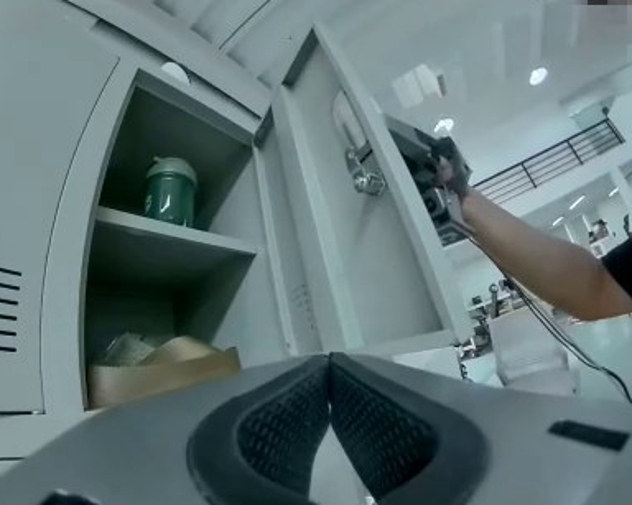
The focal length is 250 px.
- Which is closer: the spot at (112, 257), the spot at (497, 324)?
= spot at (112, 257)
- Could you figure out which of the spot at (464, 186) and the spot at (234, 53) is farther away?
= spot at (234, 53)
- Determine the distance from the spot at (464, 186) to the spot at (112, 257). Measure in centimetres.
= 50.1
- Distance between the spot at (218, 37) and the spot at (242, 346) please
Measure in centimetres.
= 149.4
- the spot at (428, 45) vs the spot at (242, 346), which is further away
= spot at (428, 45)
